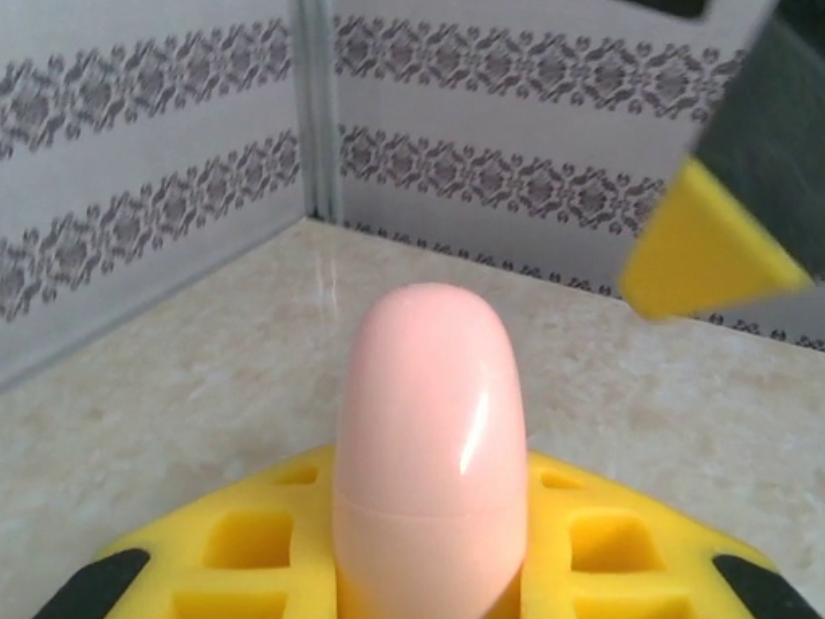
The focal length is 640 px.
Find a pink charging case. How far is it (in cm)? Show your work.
Pixel: (426, 458)
Edge pixels: (335, 458), (526, 458)
Size in pixels = 526 - 335 = 191 px
True size ≈ 1.9 cm
Distance from the camera = focal length × true size / size in pixels = 640 × 1.9 / 191 = 6.4 cm
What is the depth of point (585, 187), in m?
0.682
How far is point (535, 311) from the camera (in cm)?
61.7
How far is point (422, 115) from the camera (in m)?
0.744
